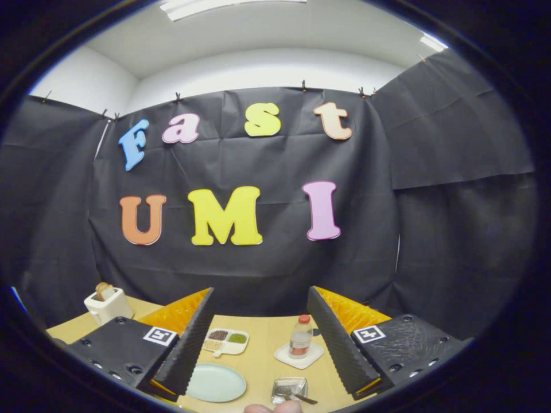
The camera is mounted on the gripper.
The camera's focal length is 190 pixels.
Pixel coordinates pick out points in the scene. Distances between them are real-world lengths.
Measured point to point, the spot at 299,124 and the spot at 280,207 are 0.507 metres apart.
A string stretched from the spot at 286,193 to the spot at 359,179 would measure 0.390 metres.
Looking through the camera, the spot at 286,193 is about 0.840 metres away.
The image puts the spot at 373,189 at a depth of 0.854 metres.
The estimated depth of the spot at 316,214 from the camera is 0.838 metres.
